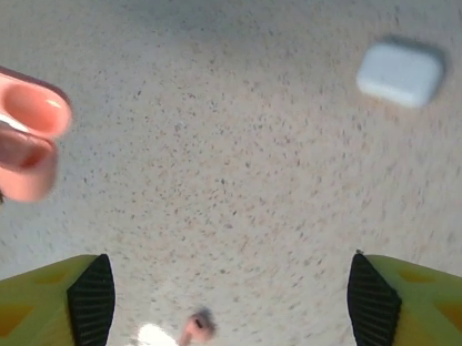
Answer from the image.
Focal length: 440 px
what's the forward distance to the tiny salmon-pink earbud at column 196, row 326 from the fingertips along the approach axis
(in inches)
That'd be 6.5 inches.
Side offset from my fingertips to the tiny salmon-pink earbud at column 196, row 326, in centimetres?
For the tiny salmon-pink earbud at column 196, row 326: 2.4 centimetres to the left.
